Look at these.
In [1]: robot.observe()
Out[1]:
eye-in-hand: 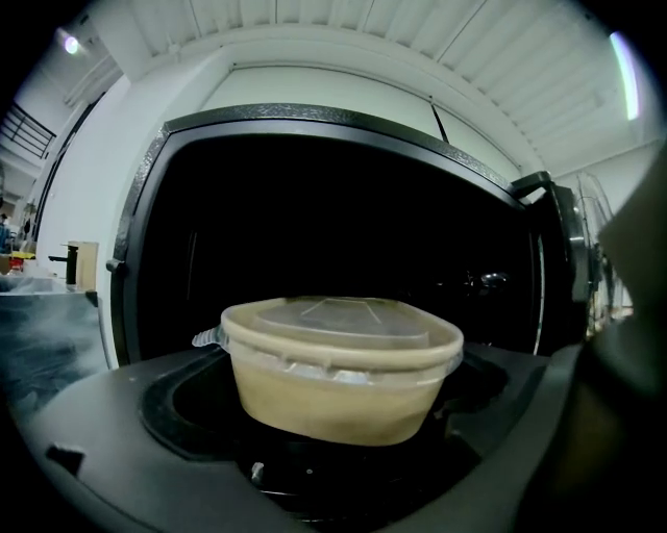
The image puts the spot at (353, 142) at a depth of 7.3 centimetres.
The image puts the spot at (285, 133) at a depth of 6.8 centimetres.
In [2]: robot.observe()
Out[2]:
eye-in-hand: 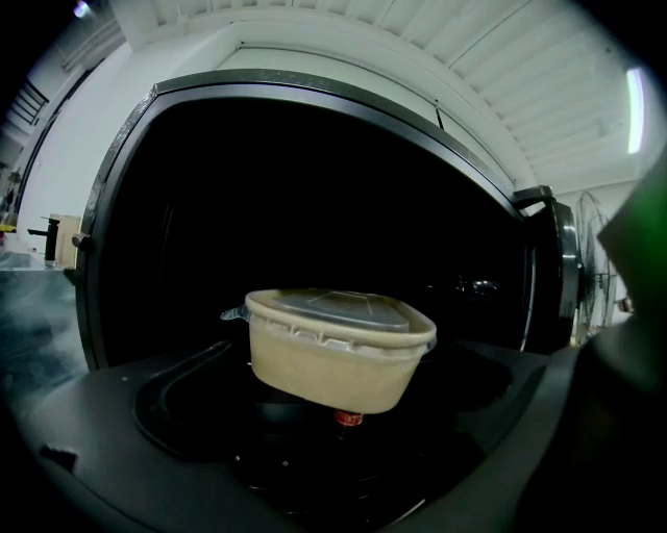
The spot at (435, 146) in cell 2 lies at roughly 7.0 centimetres from the camera.
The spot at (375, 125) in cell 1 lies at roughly 7.6 centimetres from the camera.
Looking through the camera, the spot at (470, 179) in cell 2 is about 7.7 centimetres away.
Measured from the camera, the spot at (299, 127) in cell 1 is 7.0 centimetres away.
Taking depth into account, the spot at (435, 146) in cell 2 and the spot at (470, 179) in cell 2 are 3.4 centimetres apart.
